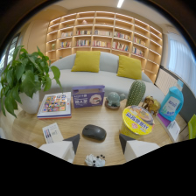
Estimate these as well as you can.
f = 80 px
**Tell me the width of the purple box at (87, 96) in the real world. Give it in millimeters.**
153 mm.

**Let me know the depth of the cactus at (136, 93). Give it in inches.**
13.3 in.

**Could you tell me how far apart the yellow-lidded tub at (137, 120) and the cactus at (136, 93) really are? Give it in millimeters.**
150 mm.

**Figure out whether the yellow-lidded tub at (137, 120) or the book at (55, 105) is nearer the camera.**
The yellow-lidded tub.

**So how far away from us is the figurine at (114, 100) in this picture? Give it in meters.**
0.386 m.

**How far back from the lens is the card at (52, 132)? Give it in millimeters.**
237 mm.

